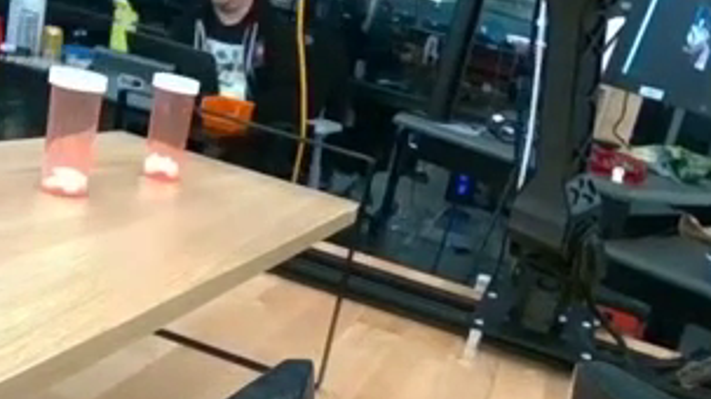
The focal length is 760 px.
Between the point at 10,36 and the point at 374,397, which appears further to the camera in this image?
the point at 10,36

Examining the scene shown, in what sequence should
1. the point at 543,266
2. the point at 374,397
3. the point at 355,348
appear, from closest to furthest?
the point at 374,397 < the point at 355,348 < the point at 543,266

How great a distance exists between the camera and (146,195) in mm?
427

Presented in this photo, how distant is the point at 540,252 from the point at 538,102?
0.482 feet

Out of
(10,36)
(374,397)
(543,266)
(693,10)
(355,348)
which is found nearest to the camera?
(374,397)

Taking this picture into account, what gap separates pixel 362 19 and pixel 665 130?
76.89 inches

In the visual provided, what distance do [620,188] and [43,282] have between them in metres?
1.02

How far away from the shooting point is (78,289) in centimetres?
28.2

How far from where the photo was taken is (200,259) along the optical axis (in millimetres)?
348

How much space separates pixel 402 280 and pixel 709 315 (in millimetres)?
419

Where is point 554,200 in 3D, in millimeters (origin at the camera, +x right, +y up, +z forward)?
(183, -2, 695)

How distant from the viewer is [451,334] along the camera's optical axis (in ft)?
2.49

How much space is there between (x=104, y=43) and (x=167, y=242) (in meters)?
2.32

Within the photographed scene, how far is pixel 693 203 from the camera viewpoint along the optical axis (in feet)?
4.03

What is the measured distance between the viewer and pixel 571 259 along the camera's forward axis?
72.3 cm

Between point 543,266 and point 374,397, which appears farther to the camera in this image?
point 543,266

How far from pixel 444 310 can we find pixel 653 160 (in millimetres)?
806

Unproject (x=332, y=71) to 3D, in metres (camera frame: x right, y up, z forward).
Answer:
(-0.096, 0.528, 3.253)

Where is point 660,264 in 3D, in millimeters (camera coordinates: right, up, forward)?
(424, -90, 1037)

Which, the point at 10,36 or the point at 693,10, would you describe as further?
the point at 10,36

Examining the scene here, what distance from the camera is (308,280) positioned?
0.82 metres

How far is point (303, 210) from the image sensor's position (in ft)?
1.60

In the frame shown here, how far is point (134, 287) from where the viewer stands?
29.5 centimetres
